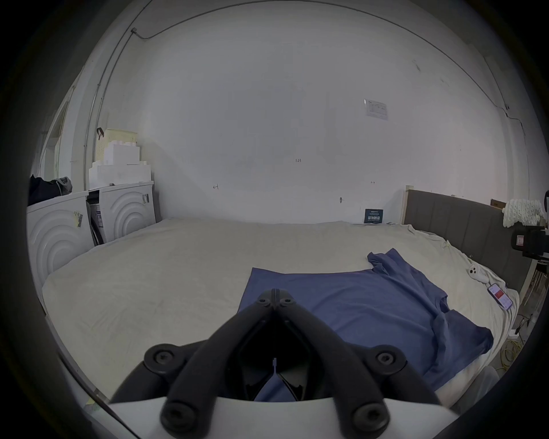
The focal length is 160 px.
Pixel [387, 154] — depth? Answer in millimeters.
1051 millimeters
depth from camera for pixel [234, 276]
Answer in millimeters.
495 millimeters
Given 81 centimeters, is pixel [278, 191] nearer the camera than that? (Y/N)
N
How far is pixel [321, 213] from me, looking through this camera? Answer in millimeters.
1207 millimeters
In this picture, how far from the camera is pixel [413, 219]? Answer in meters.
0.924 meters
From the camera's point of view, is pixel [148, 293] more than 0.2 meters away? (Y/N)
Y
